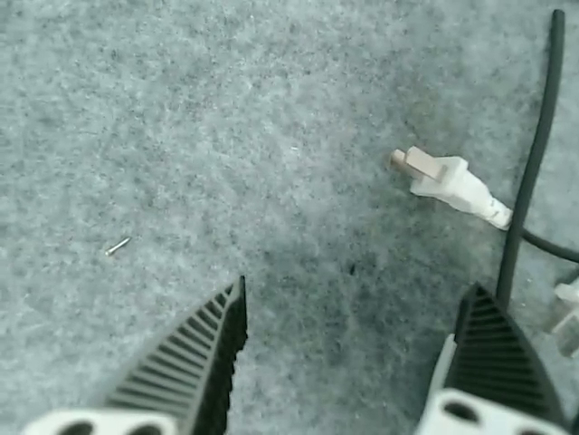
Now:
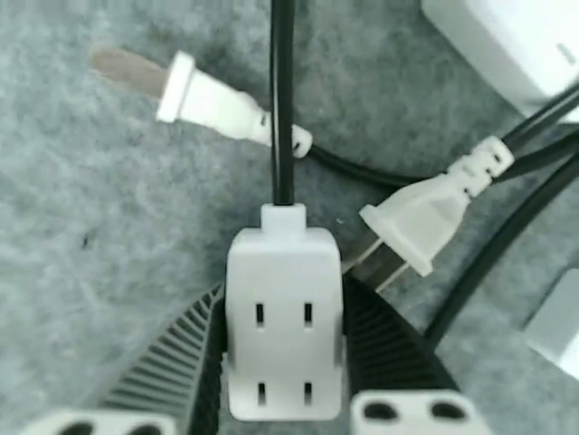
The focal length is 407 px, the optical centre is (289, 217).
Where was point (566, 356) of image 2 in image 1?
out of view
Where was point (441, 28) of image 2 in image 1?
out of view
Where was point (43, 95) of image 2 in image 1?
[343, 169]
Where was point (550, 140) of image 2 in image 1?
out of view
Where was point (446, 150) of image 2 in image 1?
out of view
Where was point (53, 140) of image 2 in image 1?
[343, 198]
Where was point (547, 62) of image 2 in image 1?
out of view
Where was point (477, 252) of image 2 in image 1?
out of view
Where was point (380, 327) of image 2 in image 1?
on the gripper
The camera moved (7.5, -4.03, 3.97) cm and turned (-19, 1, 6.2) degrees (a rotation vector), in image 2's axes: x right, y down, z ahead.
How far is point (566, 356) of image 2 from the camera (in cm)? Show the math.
Match in image 1: out of view, so can't triangulate
Depth by eye ≈ 11.8 cm
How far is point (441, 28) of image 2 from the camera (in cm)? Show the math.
Match in image 1: out of view, so can't triangulate
Depth by eye ≈ 10.7 cm
